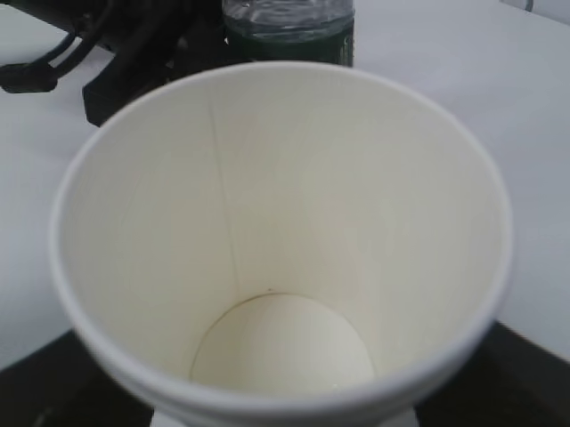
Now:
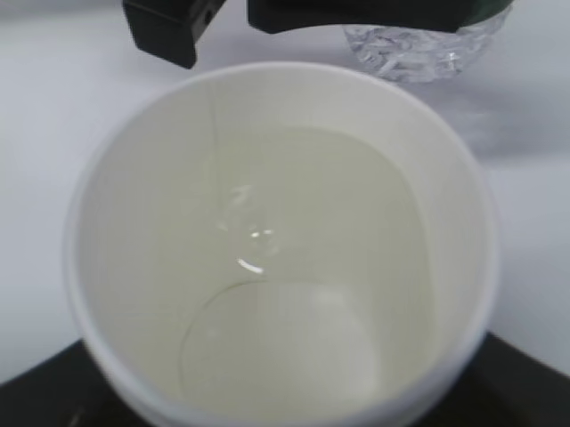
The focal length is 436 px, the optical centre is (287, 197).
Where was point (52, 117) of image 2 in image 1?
[7, 160]
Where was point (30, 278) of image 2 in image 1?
[29, 267]
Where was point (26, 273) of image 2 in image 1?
[23, 264]
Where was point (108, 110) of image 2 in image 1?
[61, 149]
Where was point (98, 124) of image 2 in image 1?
[55, 158]
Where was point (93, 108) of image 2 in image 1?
[45, 149]
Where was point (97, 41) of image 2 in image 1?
[32, 108]
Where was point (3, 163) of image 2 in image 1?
out of view
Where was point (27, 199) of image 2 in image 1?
[3, 217]
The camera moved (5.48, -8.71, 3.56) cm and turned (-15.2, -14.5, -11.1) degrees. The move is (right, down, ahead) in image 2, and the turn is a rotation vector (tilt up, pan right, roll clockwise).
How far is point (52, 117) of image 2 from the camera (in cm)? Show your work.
In image 1: (7, 160)
Lens distortion: small
Corrected for the turn = (7, 160) rotated by (15.2, 14.5, 11.1) degrees = (152, 8)
Disparity in y = 8 - 117 = -109 px
Pixels from centre = 8 - 197 = -189 px
Depth = (focal length * move down - pixels from centre * move ahead) / disparity = (436 * (-8.71) - (-189) * 3.56) / (-109) = (-3797.56 - (-672.84)) / (-109) = -3124.72 / (-109) = 28.7 cm
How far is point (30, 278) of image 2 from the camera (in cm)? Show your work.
In image 1: (29, 267)
Lens distortion: small
Corrected for the turn = (29, 267) rotated by (15.2, 14.5, 11.1) degrees = (163, 113)
Disparity in y = 113 - 278 = -165 px
Pixels from centre = 113 - 197 = -84 px
Depth = (focal length * move down - pixels from centre * move ahead) / disparity = (436 * (-8.71) - (-84) * 3.56) / (-165) = (-3797.56 - (-299.04)) / (-165) = -3498.52 / (-165) = 21.2 cm
